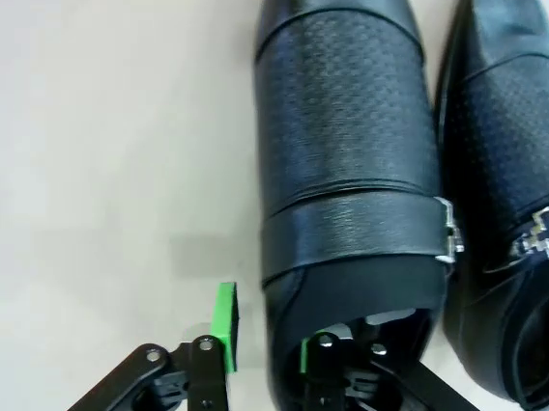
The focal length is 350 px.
Give an estimate of the distance between the surface at x=539, y=90 and the surface at x=404, y=246. Tell me briefly. Around 0.128 m, point to point.
What's the distance to the surface at x=30, y=316 from the camera position? Answer in a sentence. Its depth is about 0.200 m.
distance camera the surface at x=140, y=163
Tell me briefly. About 0.179 m.
In terms of distance from the camera, does the surface at x=389, y=180 exceed the surface at x=524, y=187? (Y/N) N.
If I'm looking through this camera, how far away is the surface at x=404, y=246? Tell me briefly. 0.106 m, roughly.
Judging from the image, how far is the surface at x=389, y=180 from the surface at x=140, y=163? Tell me briefly. Approximately 0.130 m.
the depth at the surface at x=539, y=90? Tell me briefly. Looks like 0.140 m.
I need the actual distance from the surface at x=311, y=123 to the surface at x=30, y=316, not the on-screen one. Tell me briefly. Somewhere around 0.231 m.
